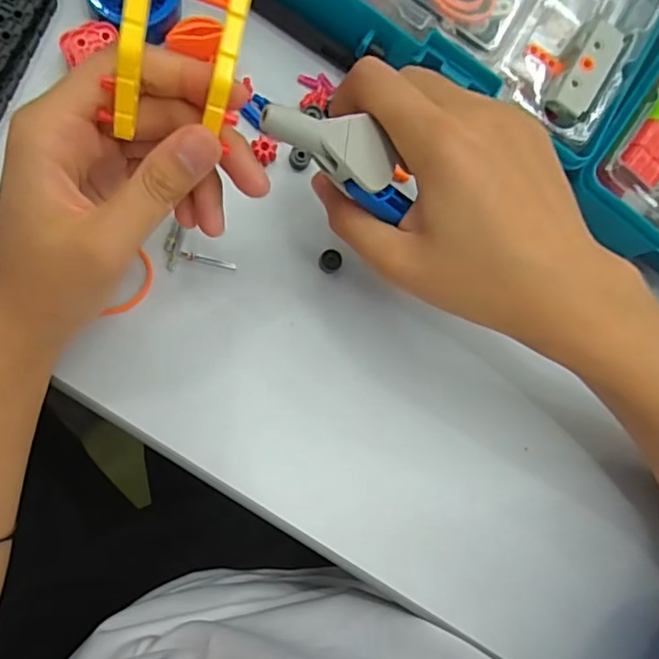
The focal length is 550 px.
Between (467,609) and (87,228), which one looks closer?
(87,228)

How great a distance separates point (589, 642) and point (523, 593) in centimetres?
5.2

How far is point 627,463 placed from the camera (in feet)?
1.097

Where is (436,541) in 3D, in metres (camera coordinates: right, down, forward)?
(0.060, 0.121, 0.310)

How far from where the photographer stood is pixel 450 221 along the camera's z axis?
0.231 m

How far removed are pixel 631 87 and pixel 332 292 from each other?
7.55 inches

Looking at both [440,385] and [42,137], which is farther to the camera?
[440,385]

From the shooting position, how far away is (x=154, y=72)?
20.3cm

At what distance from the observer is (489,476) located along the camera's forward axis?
1.063ft

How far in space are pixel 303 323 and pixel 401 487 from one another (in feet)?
0.354

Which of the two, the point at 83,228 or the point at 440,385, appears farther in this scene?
the point at 440,385

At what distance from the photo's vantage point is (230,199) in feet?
1.013

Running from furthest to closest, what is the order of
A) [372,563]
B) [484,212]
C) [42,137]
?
[372,563] > [484,212] > [42,137]

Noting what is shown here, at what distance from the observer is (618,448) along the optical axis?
334mm

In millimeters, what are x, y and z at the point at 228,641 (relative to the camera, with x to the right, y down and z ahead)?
(-60, 184, 305)

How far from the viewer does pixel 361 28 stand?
302mm

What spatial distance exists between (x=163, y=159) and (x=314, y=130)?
6.0 cm

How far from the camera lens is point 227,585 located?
0.406 meters

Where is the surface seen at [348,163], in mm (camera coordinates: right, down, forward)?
(7, -66, 232)

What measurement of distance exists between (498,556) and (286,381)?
16.0 cm

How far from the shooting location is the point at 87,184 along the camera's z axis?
0.760 ft

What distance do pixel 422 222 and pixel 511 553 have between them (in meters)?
0.207

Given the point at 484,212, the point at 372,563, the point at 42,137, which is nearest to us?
the point at 42,137
